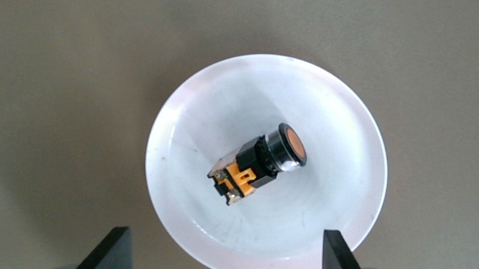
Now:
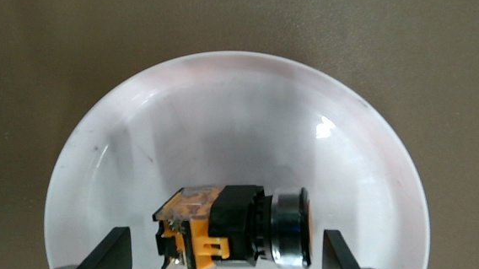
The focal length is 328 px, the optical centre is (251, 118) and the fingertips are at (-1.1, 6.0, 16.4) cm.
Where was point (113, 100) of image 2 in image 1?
[159, 126]
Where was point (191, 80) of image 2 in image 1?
[194, 94]
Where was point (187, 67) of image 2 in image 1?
[188, 88]
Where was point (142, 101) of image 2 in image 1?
[175, 119]
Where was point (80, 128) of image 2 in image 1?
[149, 149]
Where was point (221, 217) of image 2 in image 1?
[242, 159]
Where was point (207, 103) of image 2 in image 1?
[210, 102]
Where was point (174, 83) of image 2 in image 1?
[186, 100]
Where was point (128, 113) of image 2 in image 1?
[170, 130]
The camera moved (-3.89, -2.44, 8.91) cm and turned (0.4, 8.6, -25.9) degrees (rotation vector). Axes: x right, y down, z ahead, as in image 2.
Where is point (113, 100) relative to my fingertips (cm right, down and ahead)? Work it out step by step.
Match in image 1: (159, 126)
Lens distortion: small
With the camera's turn undone = (159, 126) rotated by (-0.4, -8.6, 25.9) degrees = (111, 74)
Disparity in y = 74 - 100 = -26 px
Pixels from centre = 74 - 118 = -44 px
Depth = (focal length × move down - pixels from centre × move ahead) / disparity = (328 × (-2.44) - (-44) × 8.91) / (-26) = (-800.32 - (-392.04)) / (-26) = -408.28 / (-26) = 15.7 cm
Right of the camera = (x - centre x) × depth / focal length = (113 - 251) × 15.7 / 328 = -6.6 cm
Down from the camera = (y - centre y) × depth / focal length = (100 - 118) × 15.7 / 328 = -0.9 cm
From the fingertips = (right, down, depth) - fingertips = (-6.6, -0.9, 15.7) - (-1.1, 6.0, 16.4) = (-5.5, -6.9, -0.7) cm
Between the fingers? no
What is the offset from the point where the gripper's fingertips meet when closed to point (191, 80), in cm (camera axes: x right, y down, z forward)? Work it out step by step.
Match in image 1: (194, 94)
Lens distortion: small
With the camera's turn undone = (194, 94) rotated by (-0.4, -8.6, 25.9) degrees = (160, 61)
Disparity in x = 160 - 191 = -31 px
Pixels from centre = 160 - 251 = -91 px
Depth = (focal length × move right - pixels from centre × move ahead) / disparity = (328 × (-3.89) - (-91) × 8.91) / (-31) = (-1275.92 - (-810.81)) / (-31) = -465.11 / (-31) = 15.0 cm
Right of the camera = (x - centre x) × depth / focal length = (191 - 251) × 15.0 / 328 = -2.7 cm
Down from the camera = (y - centre y) × depth / focal length = (80 - 118) × 15.0 / 328 = -1.7 cm
From the fingertips = (right, down, depth) - fingertips = (-2.7, -1.7, 15.0) - (-1.1, 6.0, 16.4) = (-1.6, -7.7, -1.4) cm
Between the fingers? no
